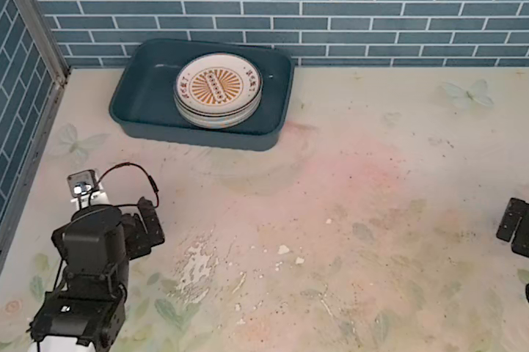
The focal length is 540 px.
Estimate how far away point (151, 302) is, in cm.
89.7
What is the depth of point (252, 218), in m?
1.007
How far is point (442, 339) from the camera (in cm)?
85.9
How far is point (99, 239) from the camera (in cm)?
61.2
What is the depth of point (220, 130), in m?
1.087
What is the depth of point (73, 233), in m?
0.609
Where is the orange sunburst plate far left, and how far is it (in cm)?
(215, 90), 113.0 cm
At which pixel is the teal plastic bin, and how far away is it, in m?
(145, 112), 1.163 m
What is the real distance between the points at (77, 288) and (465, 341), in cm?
59.3
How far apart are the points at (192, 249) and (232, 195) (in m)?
0.131
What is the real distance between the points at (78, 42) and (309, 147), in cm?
58.9
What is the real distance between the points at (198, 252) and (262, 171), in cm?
20.4
